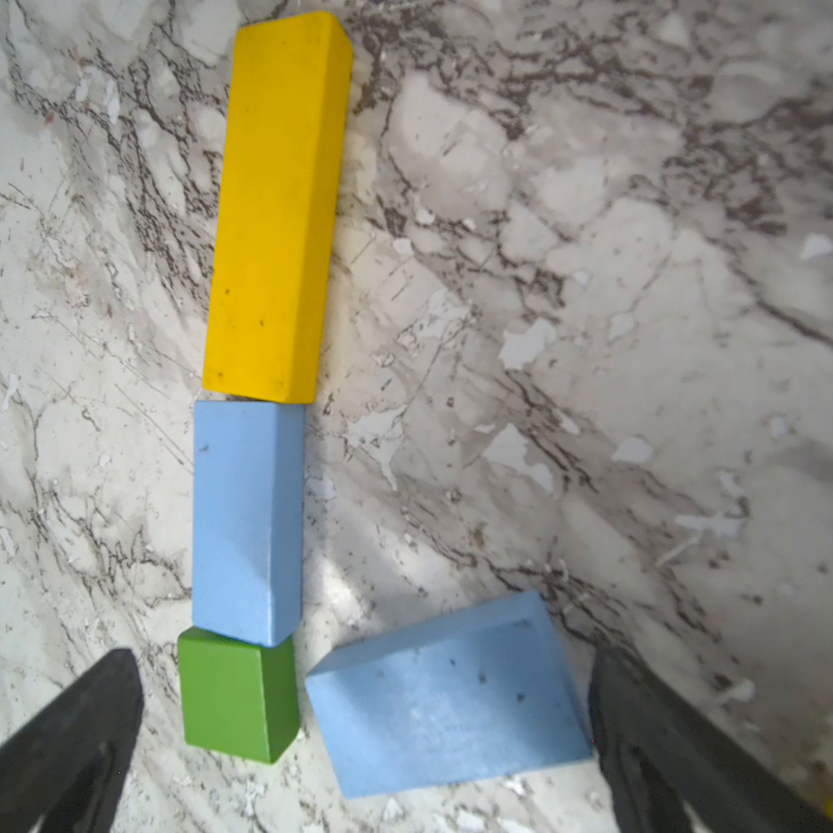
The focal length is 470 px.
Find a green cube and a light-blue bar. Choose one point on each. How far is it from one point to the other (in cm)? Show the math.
Green cube: pixel (237, 692), depth ~ 12.8 cm
Light-blue bar: pixel (248, 519), depth ~ 12.6 cm
Difference in the image plane ~ 4.5 cm
Depth difference = 12.8 - 12.6 = 0.2 cm
Total distance = sqrt(difference in the image plane**2 + depth difference**2) = sqrt(4.5**2 + 0.2**2) = 4.5 cm
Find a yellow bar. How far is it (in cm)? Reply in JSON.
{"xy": [277, 209], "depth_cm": 12.0}
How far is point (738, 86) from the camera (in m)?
0.092
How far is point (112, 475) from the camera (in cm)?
16.9
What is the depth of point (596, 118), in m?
0.103
